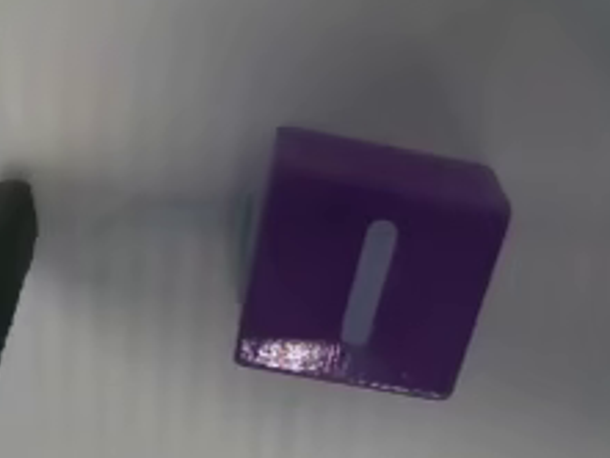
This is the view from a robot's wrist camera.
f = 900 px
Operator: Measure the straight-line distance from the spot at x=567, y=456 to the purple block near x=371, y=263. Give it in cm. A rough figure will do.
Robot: Around 5 centimetres, point to point.
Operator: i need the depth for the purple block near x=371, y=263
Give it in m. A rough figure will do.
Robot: 0.11 metres or so.
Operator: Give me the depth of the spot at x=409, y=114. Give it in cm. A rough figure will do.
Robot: Roughly 12 centimetres.
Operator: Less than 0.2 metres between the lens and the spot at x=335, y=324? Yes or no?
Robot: Yes
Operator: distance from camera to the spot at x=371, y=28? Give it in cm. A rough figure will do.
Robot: It's about 11 centimetres away.
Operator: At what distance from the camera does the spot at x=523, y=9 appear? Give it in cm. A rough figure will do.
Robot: Depth: 11 centimetres.
